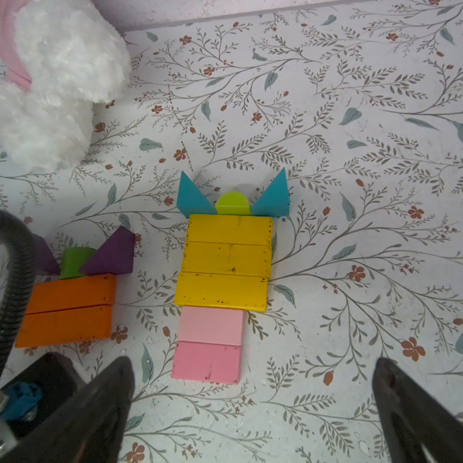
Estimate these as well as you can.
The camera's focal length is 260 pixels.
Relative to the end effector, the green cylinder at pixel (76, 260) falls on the left.
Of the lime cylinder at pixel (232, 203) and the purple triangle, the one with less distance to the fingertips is the lime cylinder.
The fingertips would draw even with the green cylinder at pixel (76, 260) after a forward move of 16.7cm.
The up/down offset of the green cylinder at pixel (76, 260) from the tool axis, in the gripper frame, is 6.5cm down.
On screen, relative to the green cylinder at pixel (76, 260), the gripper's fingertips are lower.
